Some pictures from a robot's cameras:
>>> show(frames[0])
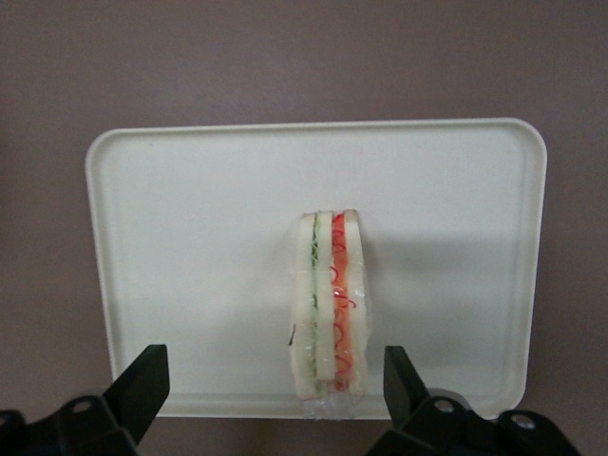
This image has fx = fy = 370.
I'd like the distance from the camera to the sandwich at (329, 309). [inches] 10.1 in.
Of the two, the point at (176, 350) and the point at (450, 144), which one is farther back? The point at (176, 350).
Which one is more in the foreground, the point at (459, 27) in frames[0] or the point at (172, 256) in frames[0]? The point at (459, 27) in frames[0].
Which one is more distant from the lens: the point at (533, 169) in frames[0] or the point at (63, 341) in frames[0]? The point at (63, 341) in frames[0].
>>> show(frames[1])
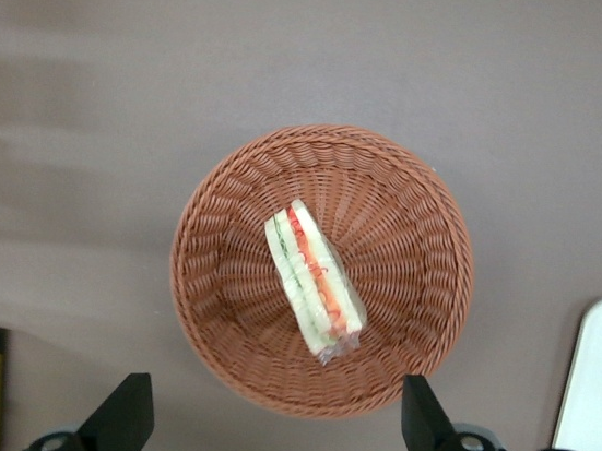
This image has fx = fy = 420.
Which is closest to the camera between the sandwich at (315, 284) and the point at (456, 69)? The sandwich at (315, 284).
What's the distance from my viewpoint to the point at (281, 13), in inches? 17.1 in.
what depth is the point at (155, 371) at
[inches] 19.2 in.
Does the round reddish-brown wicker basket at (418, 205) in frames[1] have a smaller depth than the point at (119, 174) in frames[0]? No.
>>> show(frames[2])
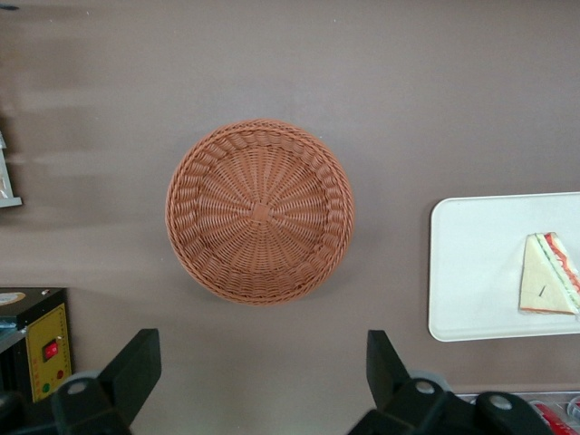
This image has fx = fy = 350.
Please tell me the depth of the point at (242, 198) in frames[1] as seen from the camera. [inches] 17.4 in.
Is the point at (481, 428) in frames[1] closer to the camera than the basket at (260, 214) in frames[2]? Yes.
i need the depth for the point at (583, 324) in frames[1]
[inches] 17.5 in.
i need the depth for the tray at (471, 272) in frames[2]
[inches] 24.7 in.
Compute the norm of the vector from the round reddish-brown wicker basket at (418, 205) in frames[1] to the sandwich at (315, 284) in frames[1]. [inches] 5.4 in.
